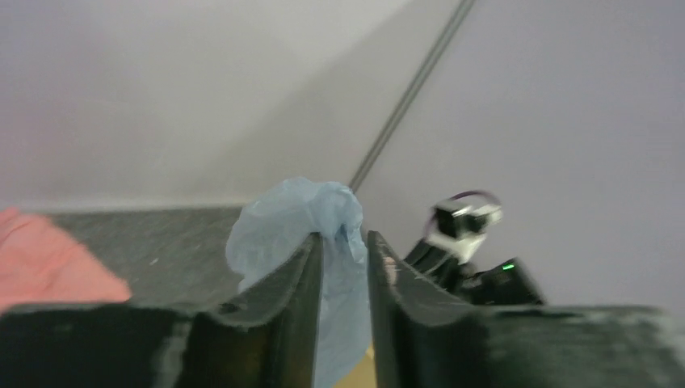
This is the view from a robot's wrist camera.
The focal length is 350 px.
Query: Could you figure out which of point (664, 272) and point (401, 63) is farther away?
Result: Point (401, 63) is more distant.
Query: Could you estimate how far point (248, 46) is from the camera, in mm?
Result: I'd estimate 698 mm.
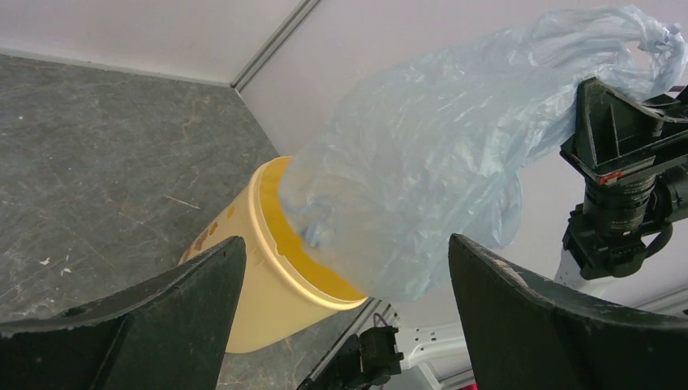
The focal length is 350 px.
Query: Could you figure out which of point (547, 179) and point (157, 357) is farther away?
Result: Point (547, 179) is more distant.
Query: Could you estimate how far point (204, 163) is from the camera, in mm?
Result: I'd estimate 735 mm.
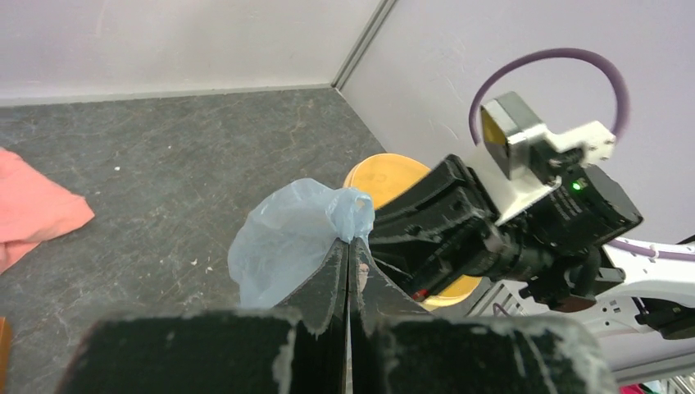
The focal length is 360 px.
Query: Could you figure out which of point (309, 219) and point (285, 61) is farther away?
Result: Point (285, 61) is more distant.
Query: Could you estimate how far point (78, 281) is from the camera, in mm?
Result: I'd estimate 458 mm.
